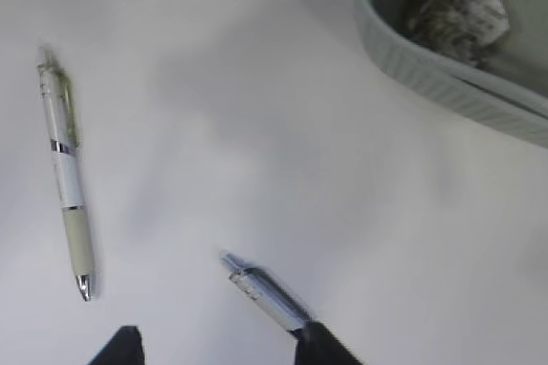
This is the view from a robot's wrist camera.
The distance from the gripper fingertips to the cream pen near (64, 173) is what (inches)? around 8.1 in
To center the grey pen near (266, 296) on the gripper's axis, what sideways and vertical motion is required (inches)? 1.2 in to the right; 3.0 in down
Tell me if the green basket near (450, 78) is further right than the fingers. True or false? true
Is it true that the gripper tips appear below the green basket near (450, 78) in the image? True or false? true
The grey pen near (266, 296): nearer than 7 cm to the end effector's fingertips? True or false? false
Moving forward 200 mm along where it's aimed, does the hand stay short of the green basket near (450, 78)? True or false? false
